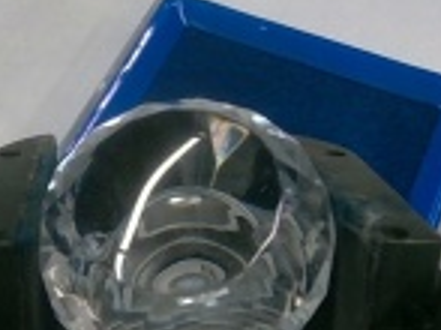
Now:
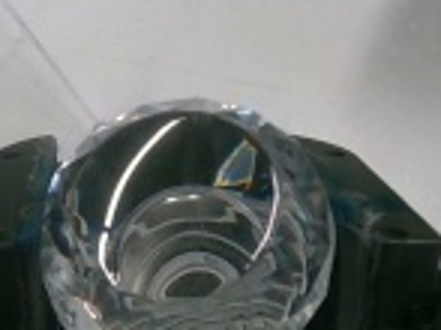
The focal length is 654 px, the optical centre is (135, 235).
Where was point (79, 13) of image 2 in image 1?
out of view
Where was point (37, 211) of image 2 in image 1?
on the gripper
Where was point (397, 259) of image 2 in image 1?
on the gripper
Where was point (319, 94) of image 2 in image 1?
out of view
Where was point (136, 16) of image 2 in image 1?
out of view
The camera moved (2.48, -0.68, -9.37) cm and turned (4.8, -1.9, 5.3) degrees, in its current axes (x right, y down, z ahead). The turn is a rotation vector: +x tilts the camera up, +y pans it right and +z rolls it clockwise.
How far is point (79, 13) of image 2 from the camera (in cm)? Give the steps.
Match in image 1: out of view, so can't triangulate
Estimated depth ≈ 33.6 cm
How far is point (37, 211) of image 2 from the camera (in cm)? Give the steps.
Match in image 1: it moves with the camera, so can't triangulate
Estimated depth ≈ 8.9 cm
